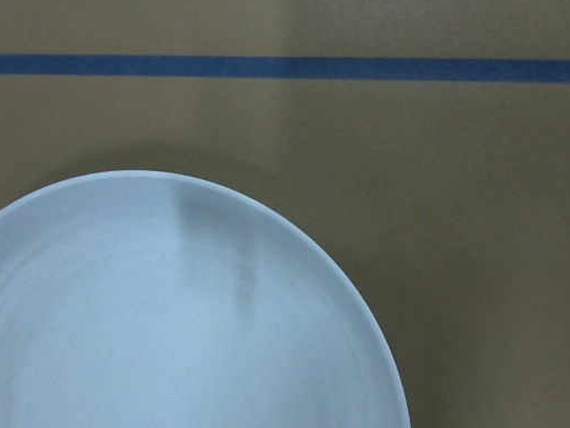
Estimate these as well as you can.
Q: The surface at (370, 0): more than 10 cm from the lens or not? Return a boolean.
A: True
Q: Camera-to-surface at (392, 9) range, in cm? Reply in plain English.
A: The surface at (392, 9) appears at a camera distance of 22.4 cm.
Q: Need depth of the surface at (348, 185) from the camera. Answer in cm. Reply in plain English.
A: Along the camera's viewing axis, the surface at (348, 185) is 22.9 cm out.
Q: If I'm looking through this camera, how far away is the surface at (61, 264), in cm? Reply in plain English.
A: The camera is separated from the surface at (61, 264) by 23.7 cm.
